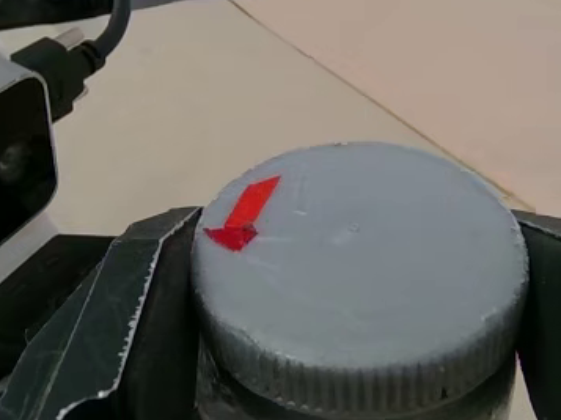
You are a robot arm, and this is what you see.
- Give your best guess for how wide the whole lid at pixel 359,266 is. (Unit: inches)
- 1.7 in
